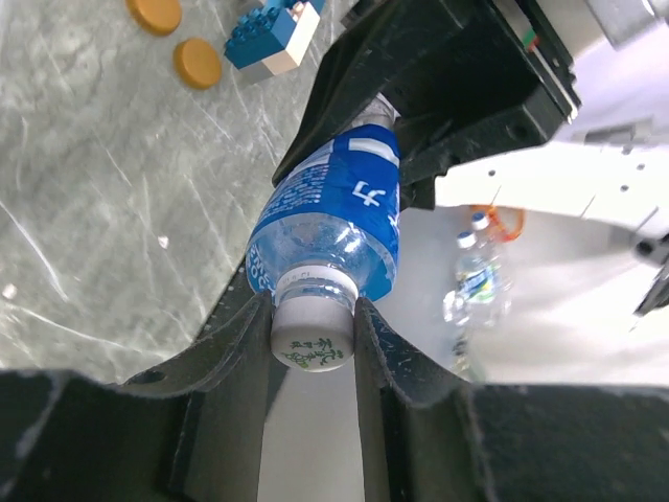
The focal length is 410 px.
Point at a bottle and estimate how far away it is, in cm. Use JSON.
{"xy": [324, 243], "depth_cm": 14.8}
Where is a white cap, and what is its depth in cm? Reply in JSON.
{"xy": [465, 240], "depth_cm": 74.3}
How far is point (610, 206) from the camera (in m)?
0.337
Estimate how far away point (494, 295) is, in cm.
76.8
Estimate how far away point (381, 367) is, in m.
0.080
